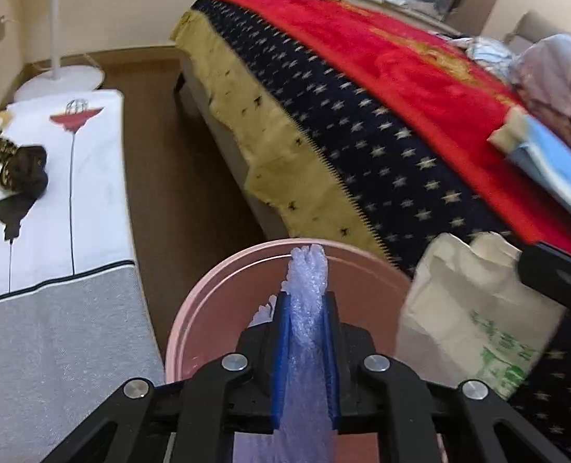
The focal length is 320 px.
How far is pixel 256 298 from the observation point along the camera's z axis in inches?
12.17

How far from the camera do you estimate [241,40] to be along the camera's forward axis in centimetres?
53.3

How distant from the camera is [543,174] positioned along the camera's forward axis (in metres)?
0.199

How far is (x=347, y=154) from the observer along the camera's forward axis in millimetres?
334

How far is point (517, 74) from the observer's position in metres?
0.669

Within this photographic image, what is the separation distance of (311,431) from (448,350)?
90 mm

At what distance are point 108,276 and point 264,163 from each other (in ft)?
0.965

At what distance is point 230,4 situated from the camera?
1.912 ft

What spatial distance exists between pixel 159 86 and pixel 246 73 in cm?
83.9

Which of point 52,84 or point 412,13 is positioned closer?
point 52,84

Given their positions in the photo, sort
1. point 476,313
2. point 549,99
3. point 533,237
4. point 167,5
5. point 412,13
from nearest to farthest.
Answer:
point 476,313
point 533,237
point 549,99
point 167,5
point 412,13

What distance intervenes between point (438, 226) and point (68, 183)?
14.11 inches

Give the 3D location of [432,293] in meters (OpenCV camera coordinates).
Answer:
(0.081, 0.035, 0.162)

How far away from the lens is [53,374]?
0.164m

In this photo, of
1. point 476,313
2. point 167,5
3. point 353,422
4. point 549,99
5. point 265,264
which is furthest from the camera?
point 167,5

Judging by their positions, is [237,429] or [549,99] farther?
[549,99]

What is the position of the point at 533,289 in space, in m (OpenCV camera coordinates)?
(0.112, 0.028, 0.112)

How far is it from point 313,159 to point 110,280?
269mm

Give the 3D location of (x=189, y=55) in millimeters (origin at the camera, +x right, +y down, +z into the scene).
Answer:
(-293, -516, 820)

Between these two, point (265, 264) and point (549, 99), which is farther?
point (549, 99)

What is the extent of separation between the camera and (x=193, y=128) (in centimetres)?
102.1

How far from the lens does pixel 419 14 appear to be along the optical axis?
1.620 metres

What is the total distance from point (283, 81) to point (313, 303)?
38.8 cm
